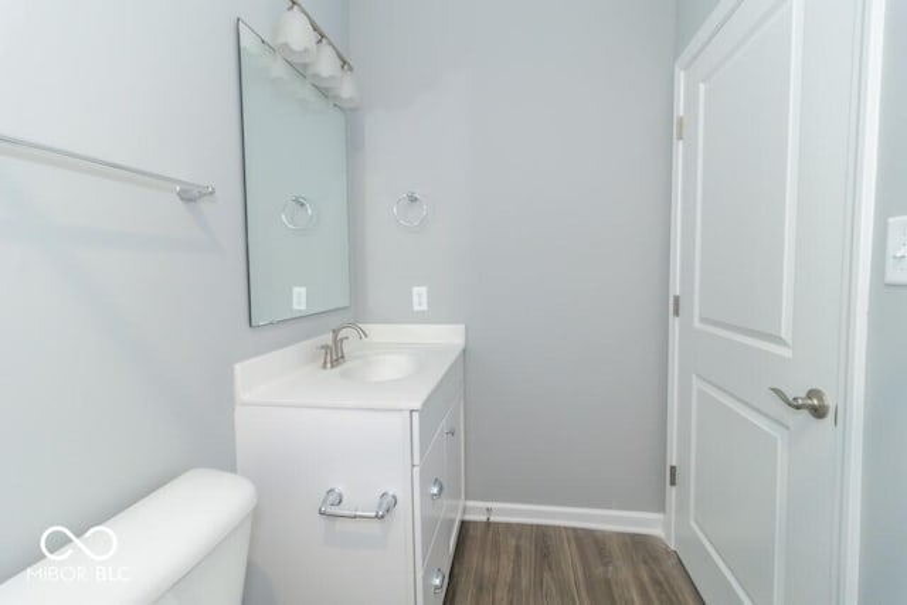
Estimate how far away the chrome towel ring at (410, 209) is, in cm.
191.3
